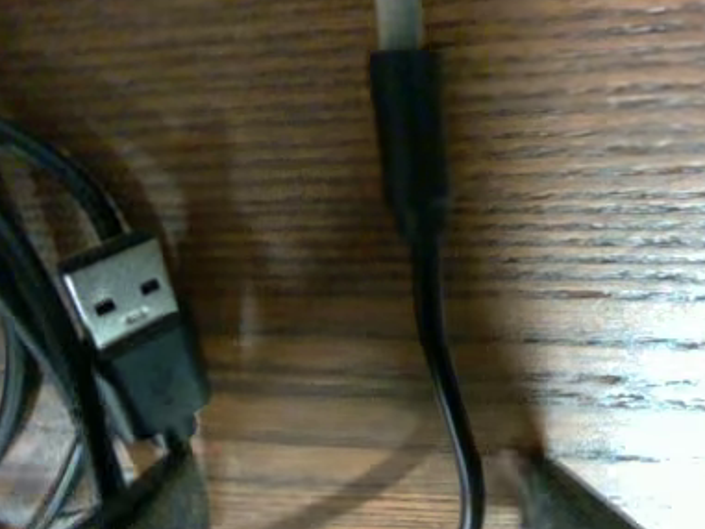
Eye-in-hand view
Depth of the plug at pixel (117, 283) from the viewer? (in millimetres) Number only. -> 82
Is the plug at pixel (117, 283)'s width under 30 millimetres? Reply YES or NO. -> YES.
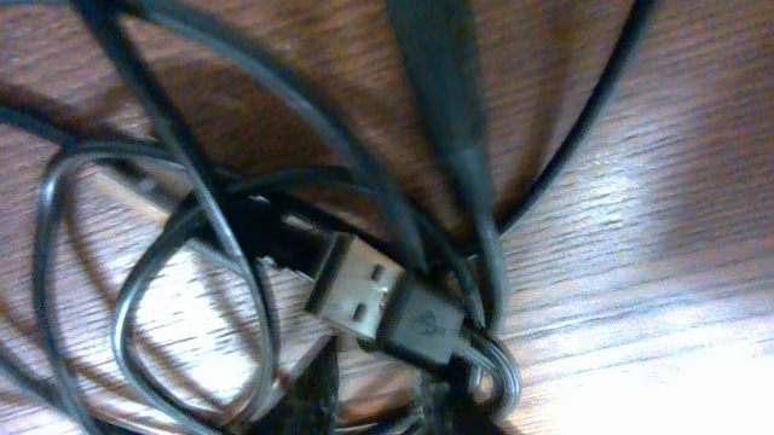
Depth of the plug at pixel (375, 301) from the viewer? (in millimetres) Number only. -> 68
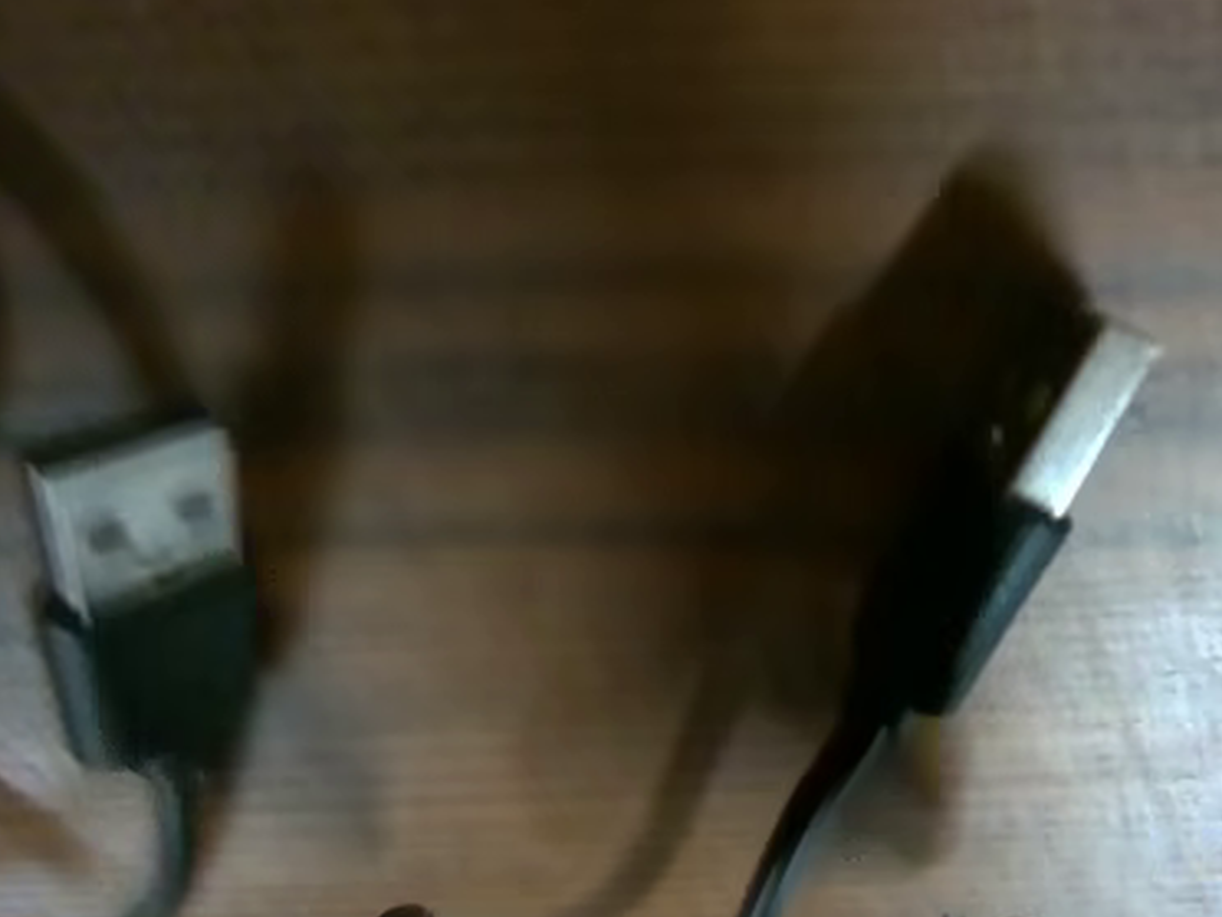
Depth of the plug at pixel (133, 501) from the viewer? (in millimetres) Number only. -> 83
